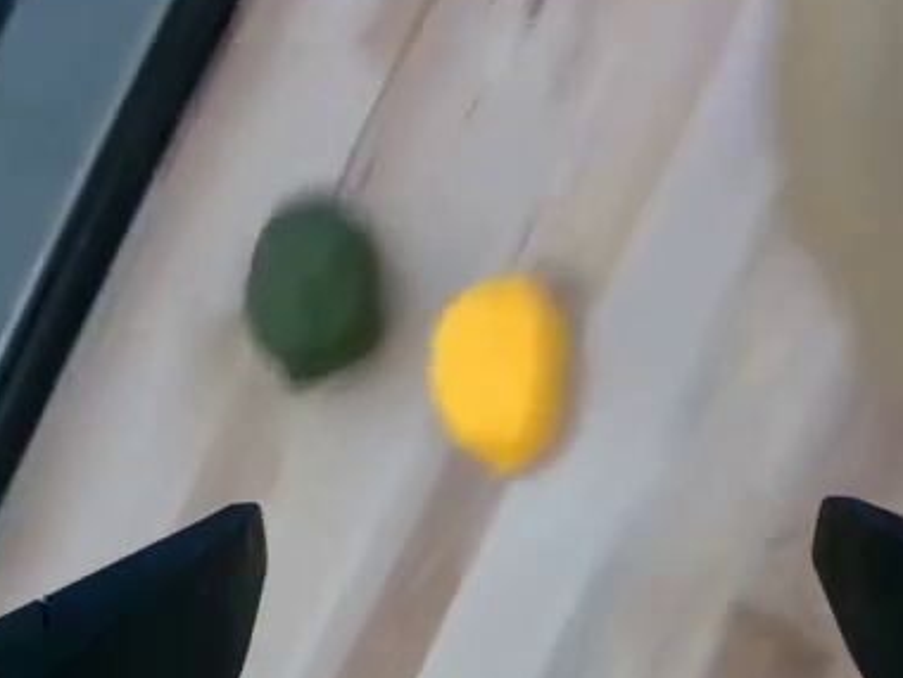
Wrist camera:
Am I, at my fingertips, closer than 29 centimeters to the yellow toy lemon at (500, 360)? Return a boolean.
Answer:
True
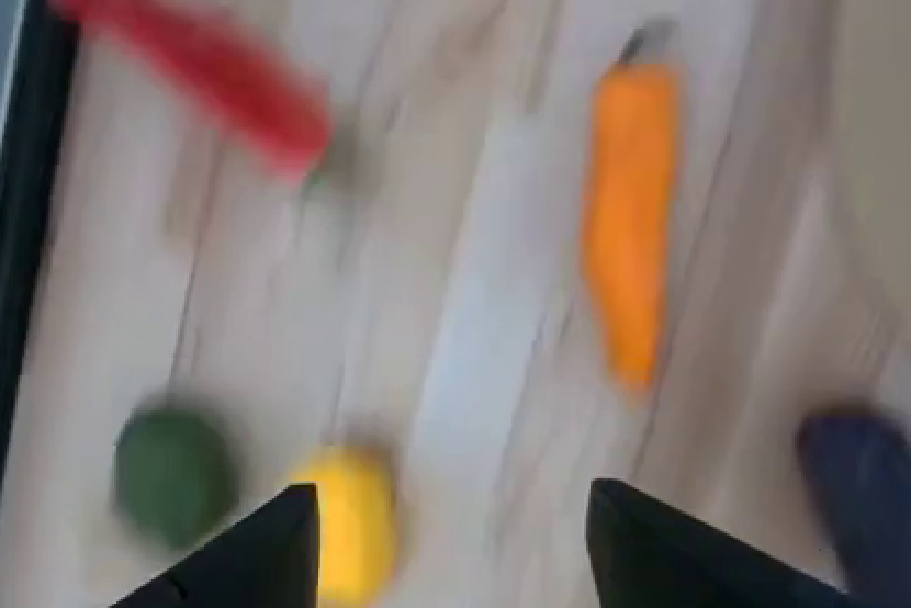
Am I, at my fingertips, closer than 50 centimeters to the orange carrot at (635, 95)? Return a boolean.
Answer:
True
